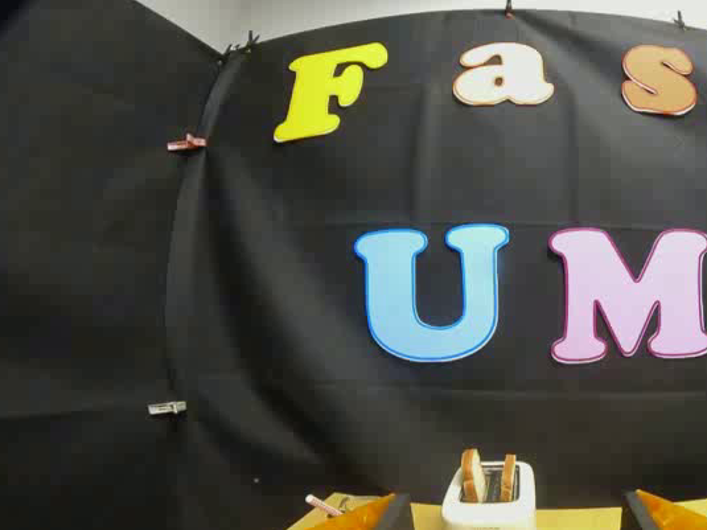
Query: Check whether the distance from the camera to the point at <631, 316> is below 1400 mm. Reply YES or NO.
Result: YES
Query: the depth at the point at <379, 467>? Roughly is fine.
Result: roughly 807 mm
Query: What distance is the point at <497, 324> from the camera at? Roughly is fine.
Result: roughly 778 mm
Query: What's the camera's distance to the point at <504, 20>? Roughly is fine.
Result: roughly 915 mm
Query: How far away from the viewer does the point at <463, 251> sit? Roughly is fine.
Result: roughly 824 mm
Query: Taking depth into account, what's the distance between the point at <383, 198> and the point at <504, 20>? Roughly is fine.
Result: roughly 632 mm
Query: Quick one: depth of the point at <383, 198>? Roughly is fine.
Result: roughly 900 mm
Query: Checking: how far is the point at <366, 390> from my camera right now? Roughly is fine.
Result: roughly 840 mm
